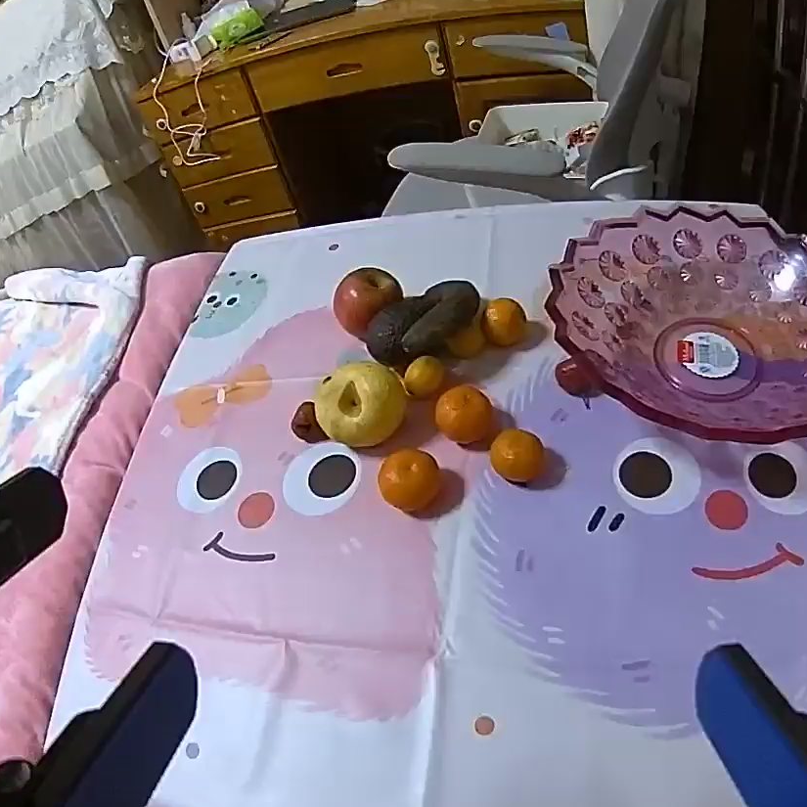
Q: If I want to set a napkin beside the yellow fruit at x=517, y=456 on the side facing the red apple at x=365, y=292, which side of the yellow fruit at x=517, y=456 is that in the image, right or left? Format: JSON
A: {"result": "left"}
Q: If you spun the picture half a turn, which of the small orange fruit at x=408, y=477 or the red apple would sit higher in the frame? Format: JSON
A: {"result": "the small orange fruit"}
Q: To set a cup at the far right of the pair in the image, next to which object should it go, the red apple or the yellow fruit at x=517, y=456? Format: JSON
A: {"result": "the yellow fruit"}
